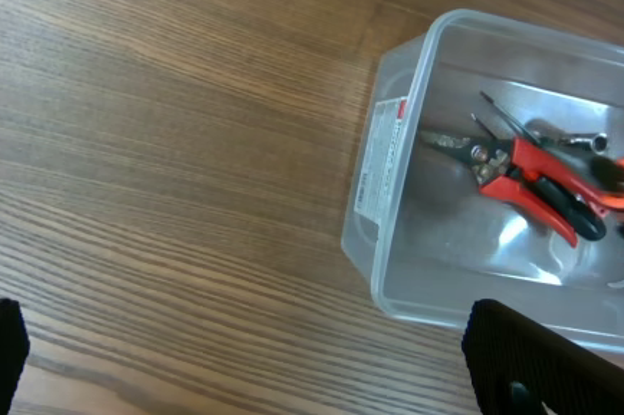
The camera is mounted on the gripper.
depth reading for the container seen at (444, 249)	15 inches
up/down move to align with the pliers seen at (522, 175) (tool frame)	down: 4 inches
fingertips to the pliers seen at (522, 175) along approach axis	10 inches
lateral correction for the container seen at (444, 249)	right
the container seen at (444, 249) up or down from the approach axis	down
